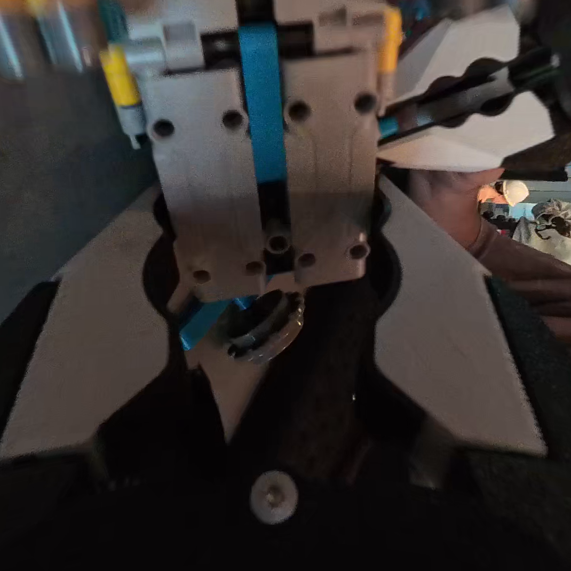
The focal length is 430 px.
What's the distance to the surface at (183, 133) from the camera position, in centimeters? I'd say 9.2 cm.
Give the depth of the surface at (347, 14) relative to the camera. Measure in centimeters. I'd say 7.9 cm.
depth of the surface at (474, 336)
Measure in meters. 0.080 m.
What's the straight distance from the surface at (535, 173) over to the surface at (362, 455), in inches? Looks like 79.1 in.
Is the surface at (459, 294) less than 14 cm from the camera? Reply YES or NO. YES.
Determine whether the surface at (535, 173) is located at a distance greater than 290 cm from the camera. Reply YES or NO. NO.
